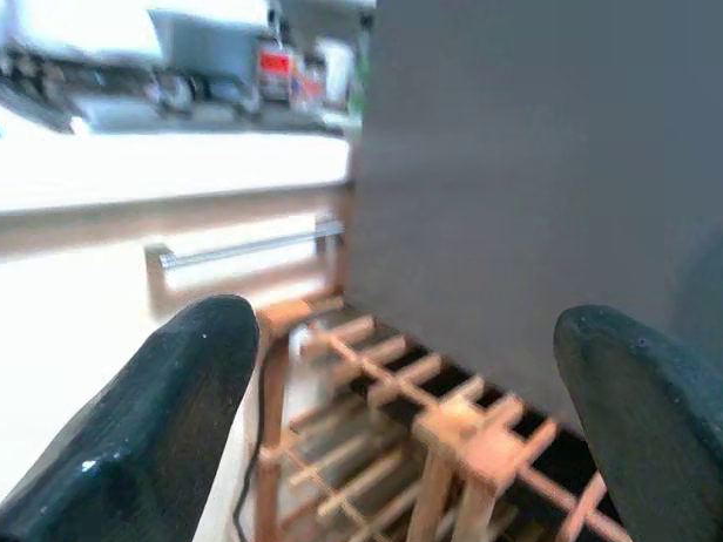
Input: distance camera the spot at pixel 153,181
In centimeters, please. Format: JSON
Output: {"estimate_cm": 34.4}
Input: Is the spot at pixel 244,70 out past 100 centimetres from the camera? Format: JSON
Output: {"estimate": false}
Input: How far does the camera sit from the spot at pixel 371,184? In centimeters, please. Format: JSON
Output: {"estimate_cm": 45.6}
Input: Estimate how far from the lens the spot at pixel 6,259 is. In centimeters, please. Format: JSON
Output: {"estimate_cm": 30.3}
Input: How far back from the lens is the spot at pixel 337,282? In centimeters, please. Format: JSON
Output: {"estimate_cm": 52.8}
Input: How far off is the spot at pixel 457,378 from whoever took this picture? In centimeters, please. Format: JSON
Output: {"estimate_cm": 43.0}
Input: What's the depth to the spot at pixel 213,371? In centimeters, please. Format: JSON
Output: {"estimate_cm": 7.7}
